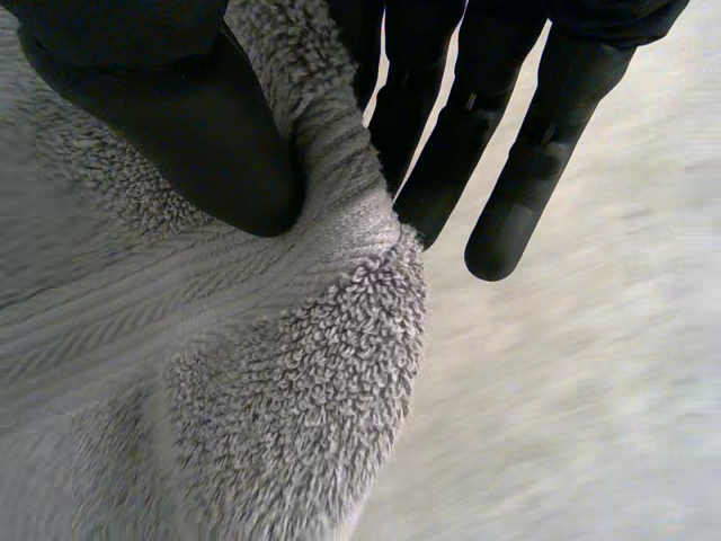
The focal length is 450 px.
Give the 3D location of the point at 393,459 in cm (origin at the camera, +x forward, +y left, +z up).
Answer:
(56.0, -4.7, -24.3)

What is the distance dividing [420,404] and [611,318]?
0.289 metres

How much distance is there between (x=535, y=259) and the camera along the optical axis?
0.588 m

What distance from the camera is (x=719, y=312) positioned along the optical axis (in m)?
0.629

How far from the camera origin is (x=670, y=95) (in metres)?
0.604

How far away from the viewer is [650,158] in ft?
1.987

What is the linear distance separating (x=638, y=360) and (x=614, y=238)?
17.3 cm

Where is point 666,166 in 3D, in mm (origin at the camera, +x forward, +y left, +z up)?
(607, -428, 139)

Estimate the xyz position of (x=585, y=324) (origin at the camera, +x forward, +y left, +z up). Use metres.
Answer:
(0.599, -0.310, -0.078)

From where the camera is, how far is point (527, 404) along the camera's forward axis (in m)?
0.587

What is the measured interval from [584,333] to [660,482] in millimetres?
244

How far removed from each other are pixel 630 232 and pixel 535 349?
210 mm

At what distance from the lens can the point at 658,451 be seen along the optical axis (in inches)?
24.23

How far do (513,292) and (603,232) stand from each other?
154 millimetres

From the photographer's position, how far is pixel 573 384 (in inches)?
23.47

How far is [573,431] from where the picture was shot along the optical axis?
0.596m

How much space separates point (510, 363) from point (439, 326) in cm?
11.0

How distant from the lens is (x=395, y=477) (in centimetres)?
55.9
